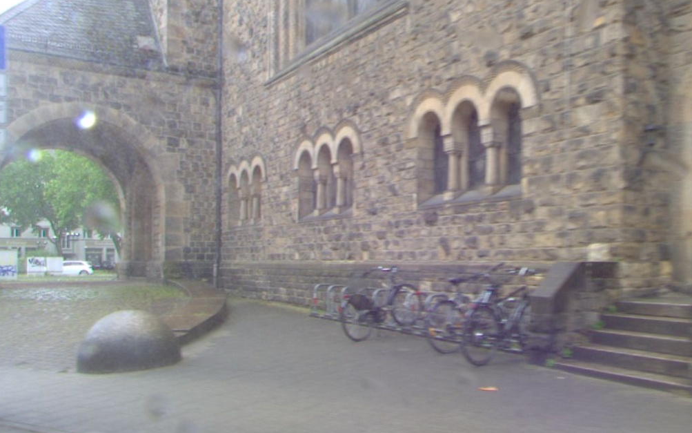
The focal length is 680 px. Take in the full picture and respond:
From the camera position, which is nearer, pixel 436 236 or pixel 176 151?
pixel 436 236

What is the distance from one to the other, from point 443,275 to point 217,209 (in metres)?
12.4

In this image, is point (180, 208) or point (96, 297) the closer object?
point (96, 297)

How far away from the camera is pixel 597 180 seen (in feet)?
28.3

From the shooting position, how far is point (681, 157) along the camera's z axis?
873cm

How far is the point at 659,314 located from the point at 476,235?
3735mm

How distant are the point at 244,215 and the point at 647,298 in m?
14.5

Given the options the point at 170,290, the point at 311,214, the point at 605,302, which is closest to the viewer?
the point at 605,302

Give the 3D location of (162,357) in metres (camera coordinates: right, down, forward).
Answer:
(-2.37, 1.78, 9.13)

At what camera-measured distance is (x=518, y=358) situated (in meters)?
8.49

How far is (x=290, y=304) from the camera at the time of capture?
1718cm

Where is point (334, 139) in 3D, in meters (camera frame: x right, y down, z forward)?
(-0.21, -1.65, 15.56)

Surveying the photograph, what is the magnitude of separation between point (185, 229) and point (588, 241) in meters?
15.6

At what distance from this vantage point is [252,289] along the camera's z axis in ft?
64.2

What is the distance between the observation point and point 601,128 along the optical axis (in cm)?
867

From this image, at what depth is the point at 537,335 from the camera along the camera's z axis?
7.82 m

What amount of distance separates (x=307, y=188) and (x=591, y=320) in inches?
405

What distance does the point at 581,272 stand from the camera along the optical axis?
7905mm

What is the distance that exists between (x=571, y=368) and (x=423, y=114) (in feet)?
20.5

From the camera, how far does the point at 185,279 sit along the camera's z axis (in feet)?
71.2

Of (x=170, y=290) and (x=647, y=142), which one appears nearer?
(x=647, y=142)

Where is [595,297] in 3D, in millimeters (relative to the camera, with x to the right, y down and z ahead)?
(3077, 959, 8016)

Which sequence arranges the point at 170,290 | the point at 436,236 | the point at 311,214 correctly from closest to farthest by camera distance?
the point at 436,236 → the point at 311,214 → the point at 170,290
